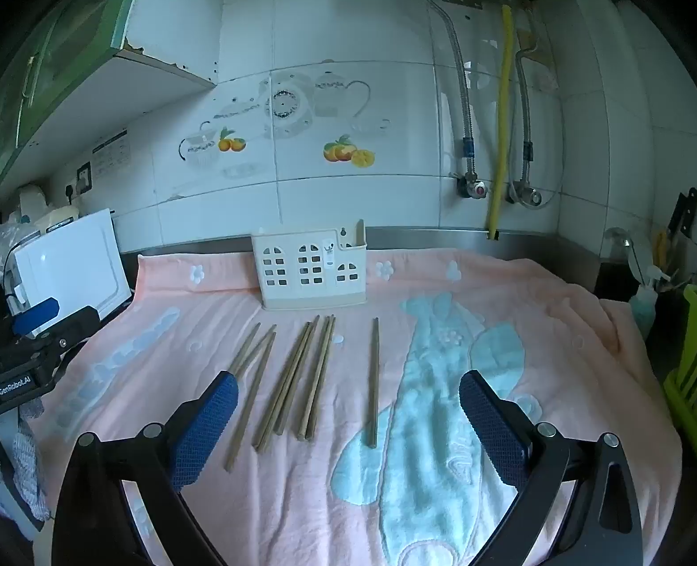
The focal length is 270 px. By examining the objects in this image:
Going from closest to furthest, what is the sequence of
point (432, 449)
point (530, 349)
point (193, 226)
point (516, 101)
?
point (432, 449), point (530, 349), point (516, 101), point (193, 226)

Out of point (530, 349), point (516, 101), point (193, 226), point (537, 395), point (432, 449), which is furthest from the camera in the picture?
point (193, 226)

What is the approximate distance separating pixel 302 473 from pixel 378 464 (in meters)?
0.071

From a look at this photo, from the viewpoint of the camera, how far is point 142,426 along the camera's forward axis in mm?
226

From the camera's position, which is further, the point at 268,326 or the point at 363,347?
the point at 268,326

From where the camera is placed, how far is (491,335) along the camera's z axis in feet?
1.260

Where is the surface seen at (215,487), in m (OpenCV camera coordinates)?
(-0.123, 0.187, 0.176)

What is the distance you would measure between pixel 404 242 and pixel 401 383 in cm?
31.6

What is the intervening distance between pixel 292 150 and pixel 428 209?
0.305m

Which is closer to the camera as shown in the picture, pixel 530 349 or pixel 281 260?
pixel 530 349

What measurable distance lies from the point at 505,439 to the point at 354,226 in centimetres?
46.3

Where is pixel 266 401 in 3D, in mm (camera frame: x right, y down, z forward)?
(-95, 137, 287)

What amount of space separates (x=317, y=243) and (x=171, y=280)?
39.7 cm

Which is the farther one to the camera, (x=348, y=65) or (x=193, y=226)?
(x=193, y=226)

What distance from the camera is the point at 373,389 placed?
0.303 m

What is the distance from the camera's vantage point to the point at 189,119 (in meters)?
0.458

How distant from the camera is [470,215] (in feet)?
1.768

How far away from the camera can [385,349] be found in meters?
0.375

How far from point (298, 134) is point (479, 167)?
379 mm

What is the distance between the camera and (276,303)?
48.4 cm

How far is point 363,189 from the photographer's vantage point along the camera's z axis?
1.736 ft

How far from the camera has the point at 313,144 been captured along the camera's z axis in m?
0.493

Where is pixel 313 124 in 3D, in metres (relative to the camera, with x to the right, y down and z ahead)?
(-0.068, -0.316, 0.475)
